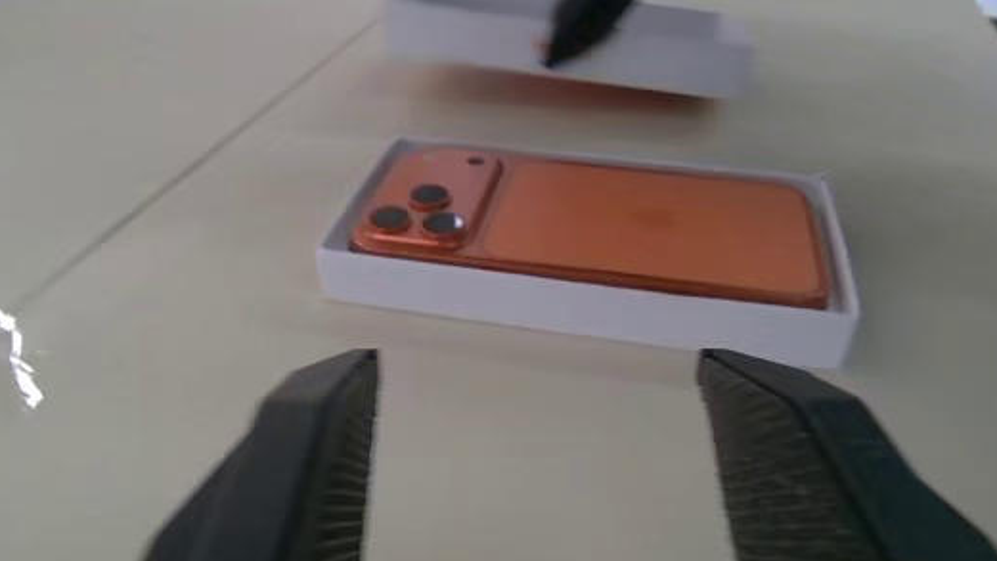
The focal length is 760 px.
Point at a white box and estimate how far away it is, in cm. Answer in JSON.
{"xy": [802, 337], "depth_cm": 23.3}
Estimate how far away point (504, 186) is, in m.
0.285
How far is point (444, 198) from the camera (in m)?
0.270
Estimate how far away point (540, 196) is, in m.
0.279
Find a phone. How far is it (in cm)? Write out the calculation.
Location: (708, 236)
Endpoints: (369, 197), (824, 248)
Size in the image = sqrt((824 - 369)^2 + (248 - 197)^2) = 458 px
Physical size: about 16.0 cm
Depth = focal length * physical size / size in the image = 760 * 16.0 / 458 = 26.6 cm
